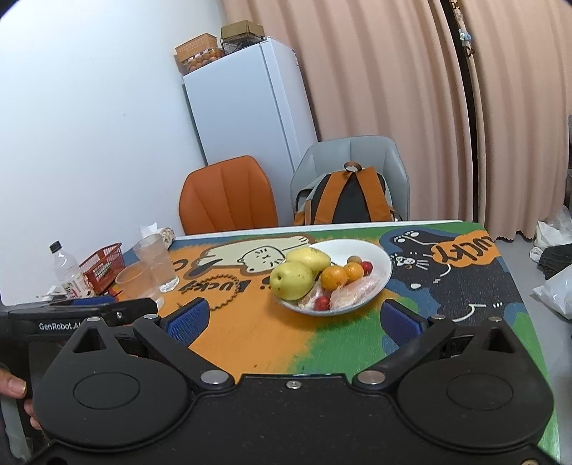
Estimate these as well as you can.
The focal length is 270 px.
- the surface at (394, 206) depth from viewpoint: 88.2 centimetres
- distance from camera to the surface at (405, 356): 6.5 centimetres
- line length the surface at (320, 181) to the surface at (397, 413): 100.2 centimetres
